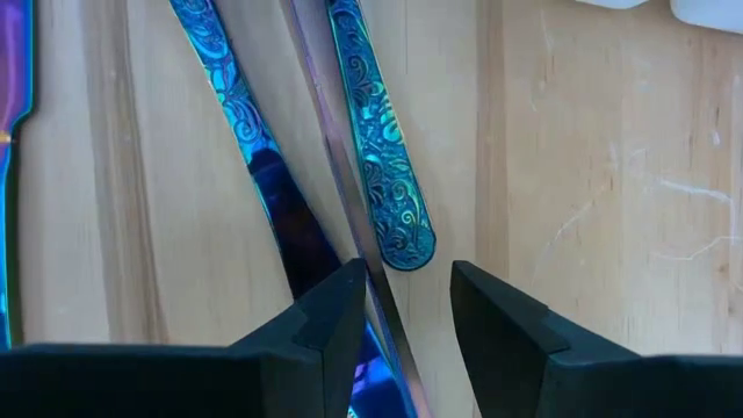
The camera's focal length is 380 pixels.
Question: How far off are the gripper fingertips from the rainbow knife at (21, 27)?
Answer: 13.2 centimeters

Question: what's the forward distance to the patterned handle at (398, 213) from the fingertips along the tool axis
Answer: 1.2 centimeters

Question: Please report the left/right offset of the patterned handle at (398, 213) from the gripper.
Answer: left: 0.3 centimeters

Question: Going by the picture from the wrist, should the gripper shift up or shift down to point at the patterned handle at (398, 213)?
Answer: up

